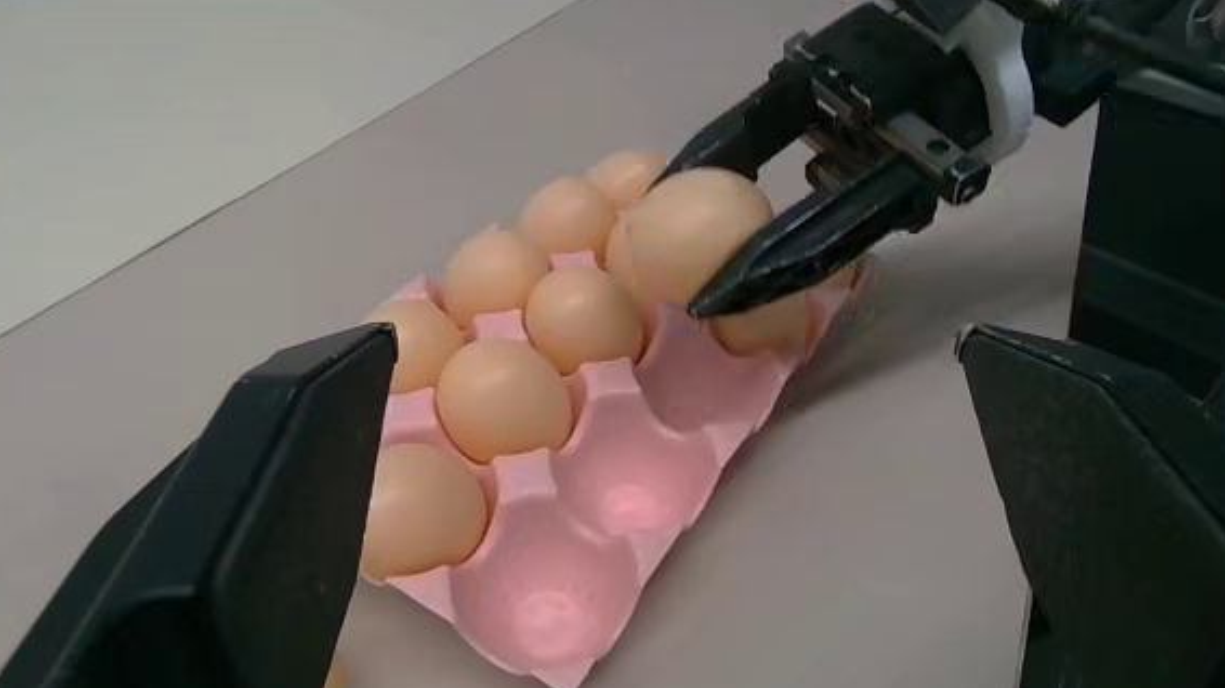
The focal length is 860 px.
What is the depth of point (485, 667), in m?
0.228
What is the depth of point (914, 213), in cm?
27.0
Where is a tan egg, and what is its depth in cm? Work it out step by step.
Position in the image: (581, 314)
Edge pixels: (526, 330), (636, 307)
Span in the image = √((636 − 526)² + (330 − 307)²) = 112 px
True span ≈ 3.8 cm
Distance from the camera = focal length × true span ÷ span in the image = 860 × 3.8 ÷ 112 = 29.2 cm
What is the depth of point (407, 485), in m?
0.225
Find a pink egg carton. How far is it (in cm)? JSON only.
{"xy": [589, 513], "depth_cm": 25.3}
